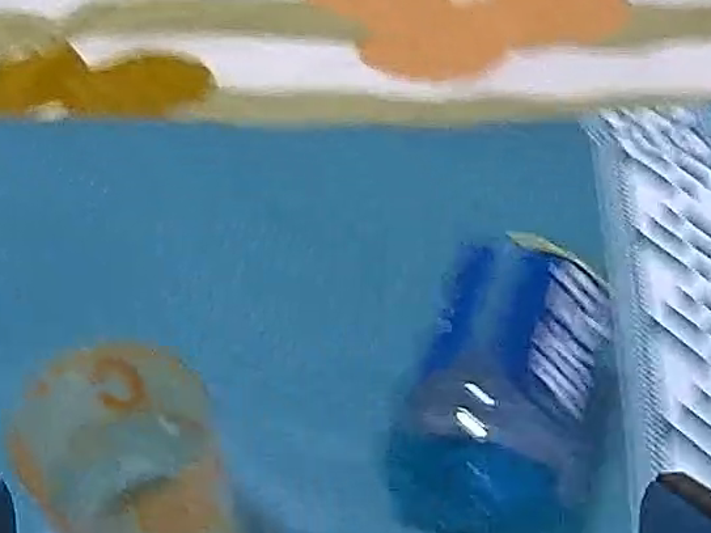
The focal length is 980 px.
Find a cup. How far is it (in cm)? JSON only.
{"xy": [111, 447], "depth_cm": 26.8}
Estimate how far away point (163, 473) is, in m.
0.265
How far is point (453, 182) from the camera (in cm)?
44.4
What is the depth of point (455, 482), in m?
0.302
